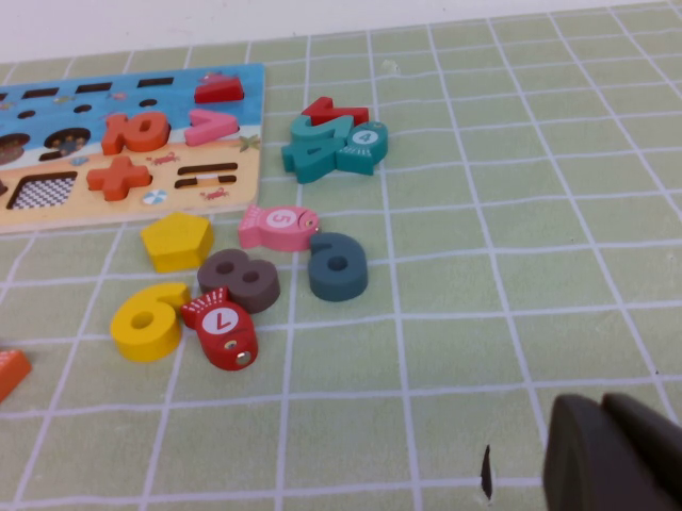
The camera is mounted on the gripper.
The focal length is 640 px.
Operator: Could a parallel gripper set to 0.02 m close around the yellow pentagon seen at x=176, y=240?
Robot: no
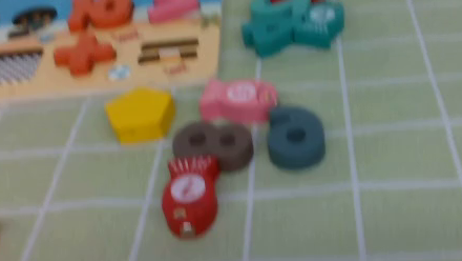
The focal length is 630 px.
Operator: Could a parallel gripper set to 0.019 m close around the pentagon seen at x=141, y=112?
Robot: no
